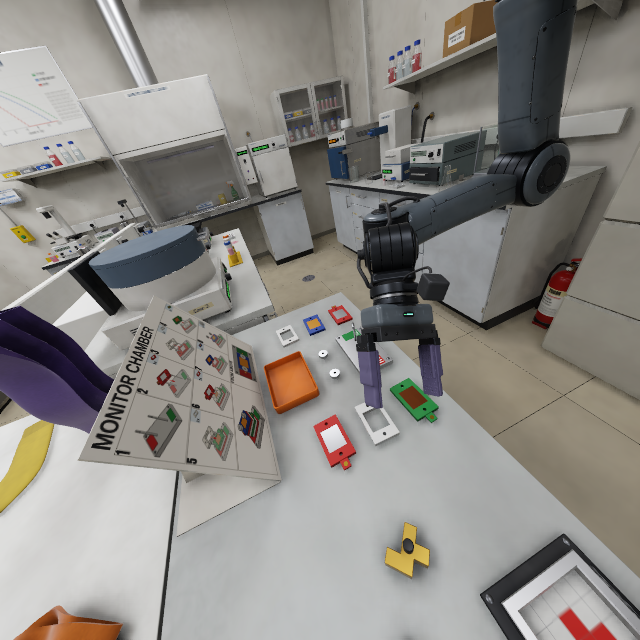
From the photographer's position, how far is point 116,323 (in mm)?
774

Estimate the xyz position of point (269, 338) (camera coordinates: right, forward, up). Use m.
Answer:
(-0.168, 0.786, -0.062)

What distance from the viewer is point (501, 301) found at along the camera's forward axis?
1609 mm

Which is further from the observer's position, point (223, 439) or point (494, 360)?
point (494, 360)

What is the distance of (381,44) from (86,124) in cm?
323.9

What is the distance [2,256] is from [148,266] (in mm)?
4019

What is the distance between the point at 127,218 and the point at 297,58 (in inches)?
116.44

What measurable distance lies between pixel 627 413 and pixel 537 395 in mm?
334

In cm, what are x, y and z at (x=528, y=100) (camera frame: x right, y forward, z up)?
(30.9, 34.9, 32.5)

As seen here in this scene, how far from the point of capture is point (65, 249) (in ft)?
8.655

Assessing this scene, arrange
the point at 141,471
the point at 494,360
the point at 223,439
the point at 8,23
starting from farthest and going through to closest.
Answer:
the point at 8,23 → the point at 494,360 → the point at 141,471 → the point at 223,439

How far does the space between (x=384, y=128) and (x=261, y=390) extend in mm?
2722

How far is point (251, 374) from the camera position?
0.634 meters

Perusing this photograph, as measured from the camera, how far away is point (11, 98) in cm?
233.6

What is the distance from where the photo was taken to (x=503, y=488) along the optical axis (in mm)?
366

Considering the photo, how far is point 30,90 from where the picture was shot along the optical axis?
2352 mm

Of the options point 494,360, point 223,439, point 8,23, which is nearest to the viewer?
point 223,439

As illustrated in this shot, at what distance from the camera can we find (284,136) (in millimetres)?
2787

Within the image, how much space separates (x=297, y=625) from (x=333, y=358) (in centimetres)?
45.8

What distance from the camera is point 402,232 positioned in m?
0.320

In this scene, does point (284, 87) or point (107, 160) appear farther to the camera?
point (284, 87)

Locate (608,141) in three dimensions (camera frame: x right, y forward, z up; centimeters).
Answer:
(155.1, 126.8, 95.9)

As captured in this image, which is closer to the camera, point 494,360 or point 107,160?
point 494,360
